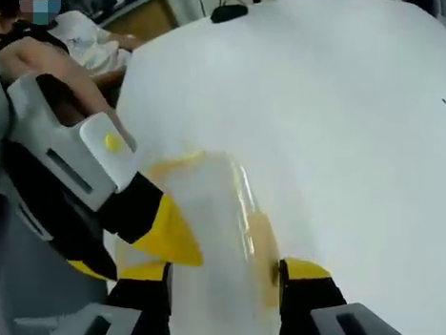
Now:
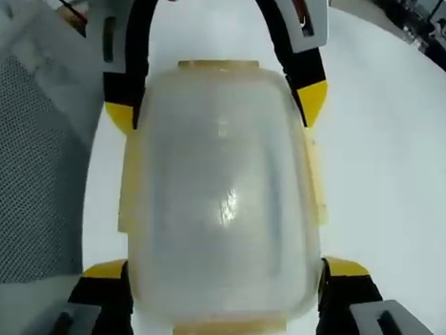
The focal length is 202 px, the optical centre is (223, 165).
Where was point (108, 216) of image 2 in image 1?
hidden
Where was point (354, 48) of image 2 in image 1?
[291, 22]
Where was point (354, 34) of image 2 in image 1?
[291, 12]
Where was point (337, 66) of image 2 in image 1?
[271, 43]
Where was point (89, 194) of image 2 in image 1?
hidden
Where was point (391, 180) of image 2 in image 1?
[341, 105]
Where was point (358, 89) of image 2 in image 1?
[292, 50]
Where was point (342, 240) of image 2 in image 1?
[292, 164]
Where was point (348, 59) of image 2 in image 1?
[282, 33]
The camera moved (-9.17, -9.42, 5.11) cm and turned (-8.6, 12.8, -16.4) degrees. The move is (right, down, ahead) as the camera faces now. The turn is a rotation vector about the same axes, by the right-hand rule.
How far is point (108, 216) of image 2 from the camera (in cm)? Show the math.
Same point in image 1: hidden, so can't triangulate
Estimated depth ~ 16.7 cm
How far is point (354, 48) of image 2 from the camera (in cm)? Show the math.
Same point in image 1: (291, 22)
Lens distortion: too large to triangulate
Estimated depth ~ 28.3 cm
